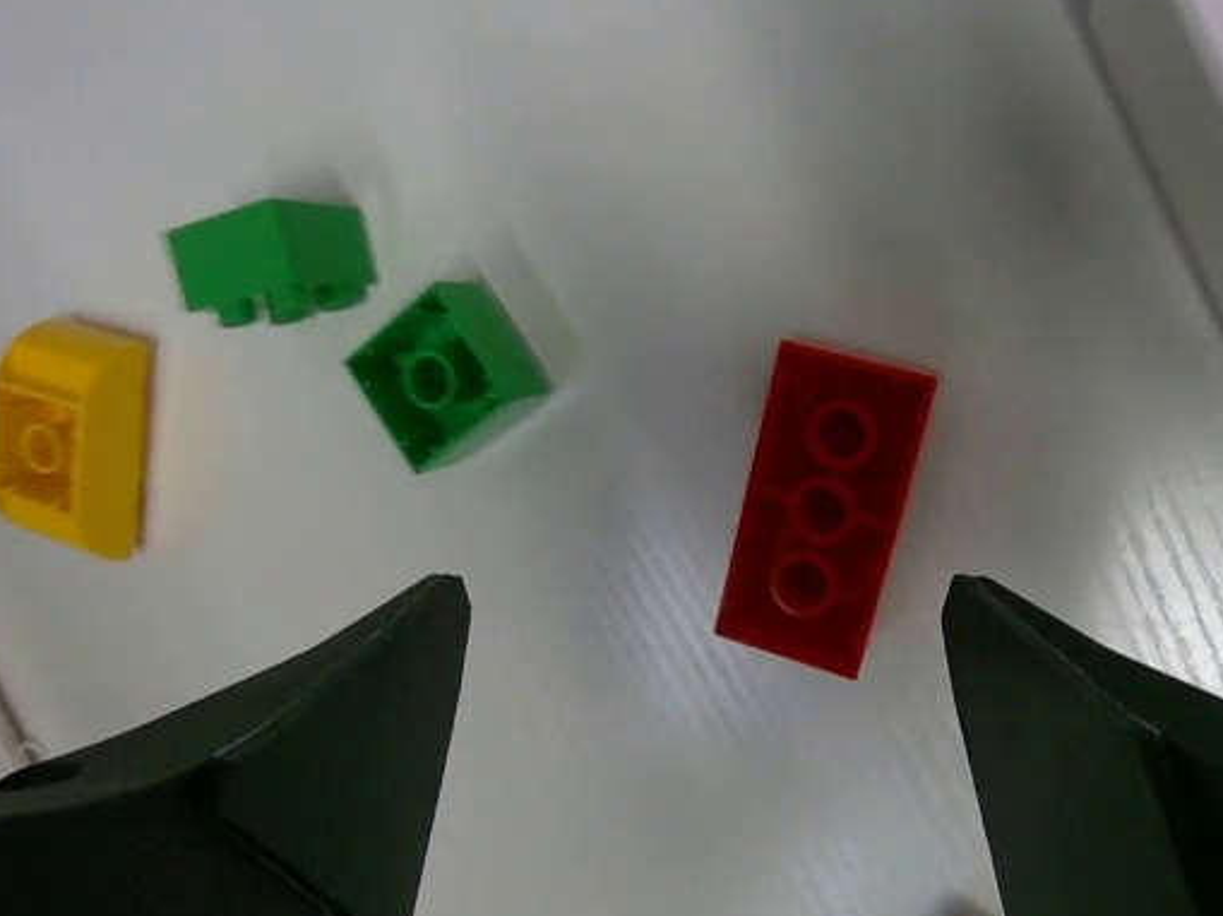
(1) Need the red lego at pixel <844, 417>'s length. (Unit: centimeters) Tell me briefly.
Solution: Around 6.3 cm, longest side.
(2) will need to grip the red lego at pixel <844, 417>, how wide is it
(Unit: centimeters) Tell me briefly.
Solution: Roughly 3.1 cm.
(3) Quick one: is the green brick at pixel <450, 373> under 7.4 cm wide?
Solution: Yep
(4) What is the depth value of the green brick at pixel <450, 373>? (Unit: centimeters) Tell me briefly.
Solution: Looks like 20.8 cm.
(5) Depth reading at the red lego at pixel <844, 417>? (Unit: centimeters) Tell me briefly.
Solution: Approximately 18.7 cm.
